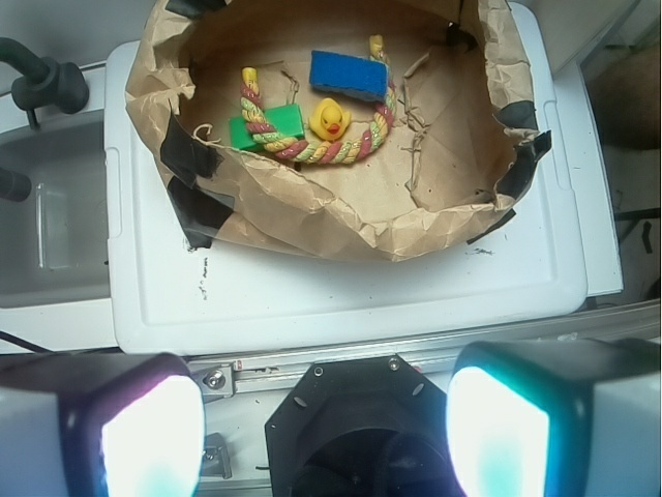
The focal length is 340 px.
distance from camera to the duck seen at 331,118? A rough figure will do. 28cm
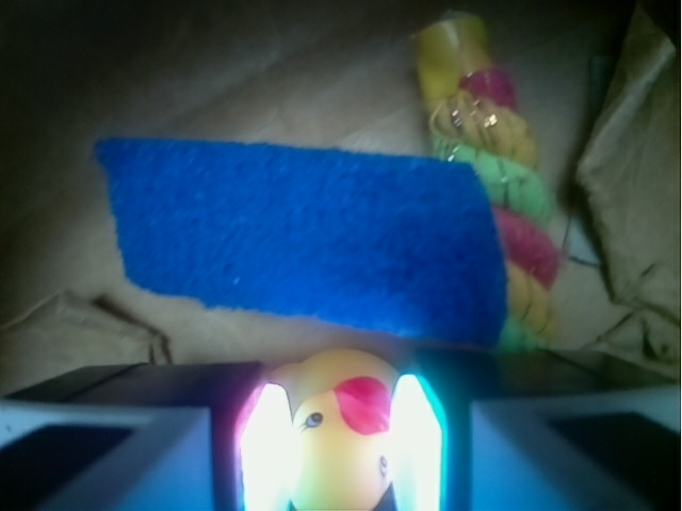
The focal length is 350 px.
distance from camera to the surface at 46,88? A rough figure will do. 7cm
